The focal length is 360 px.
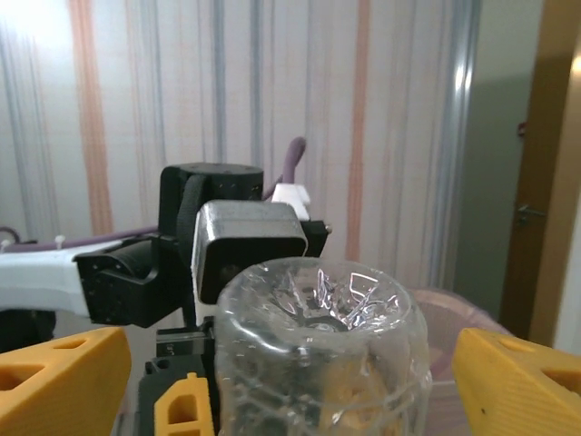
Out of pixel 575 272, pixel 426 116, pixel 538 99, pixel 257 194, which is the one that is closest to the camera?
pixel 257 194

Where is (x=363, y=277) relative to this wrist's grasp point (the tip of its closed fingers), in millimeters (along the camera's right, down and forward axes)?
(23, -14, 21)

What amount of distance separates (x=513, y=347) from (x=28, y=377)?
0.10 metres

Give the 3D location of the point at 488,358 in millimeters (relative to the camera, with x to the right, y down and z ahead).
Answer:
(44, 31, 78)

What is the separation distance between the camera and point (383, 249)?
33.91 inches

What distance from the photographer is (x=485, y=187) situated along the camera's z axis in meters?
2.40

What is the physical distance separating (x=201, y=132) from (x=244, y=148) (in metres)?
0.09

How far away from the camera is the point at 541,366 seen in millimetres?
70

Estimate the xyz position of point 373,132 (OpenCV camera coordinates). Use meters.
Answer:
(0.189, -0.185, 0.792)

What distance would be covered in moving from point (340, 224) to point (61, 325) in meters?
0.60

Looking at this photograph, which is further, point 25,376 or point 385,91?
point 385,91

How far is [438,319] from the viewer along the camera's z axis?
24.37 inches

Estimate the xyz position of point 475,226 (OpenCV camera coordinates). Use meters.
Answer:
(1.289, 0.075, 2.454)

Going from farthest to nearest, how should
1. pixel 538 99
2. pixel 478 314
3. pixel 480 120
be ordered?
1. pixel 480 120
2. pixel 538 99
3. pixel 478 314

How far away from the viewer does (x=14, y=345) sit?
391mm

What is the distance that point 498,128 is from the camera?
7.663 ft

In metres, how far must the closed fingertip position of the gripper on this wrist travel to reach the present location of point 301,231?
0.06

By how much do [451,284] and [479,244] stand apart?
174.8cm

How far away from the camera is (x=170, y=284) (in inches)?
10.47

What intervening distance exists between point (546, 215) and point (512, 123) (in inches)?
29.62

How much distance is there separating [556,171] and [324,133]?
1.505ft

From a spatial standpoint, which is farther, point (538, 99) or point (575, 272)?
point (538, 99)

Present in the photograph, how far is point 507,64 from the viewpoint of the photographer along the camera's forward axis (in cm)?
225.6

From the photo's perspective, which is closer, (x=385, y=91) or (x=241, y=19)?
(x=241, y=19)

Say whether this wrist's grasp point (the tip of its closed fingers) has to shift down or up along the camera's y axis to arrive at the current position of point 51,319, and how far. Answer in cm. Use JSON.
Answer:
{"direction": "down", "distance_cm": 9.0}

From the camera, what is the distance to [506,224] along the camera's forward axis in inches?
87.38

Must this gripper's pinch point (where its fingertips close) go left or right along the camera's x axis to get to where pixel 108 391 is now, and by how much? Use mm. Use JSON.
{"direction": "left", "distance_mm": 44}
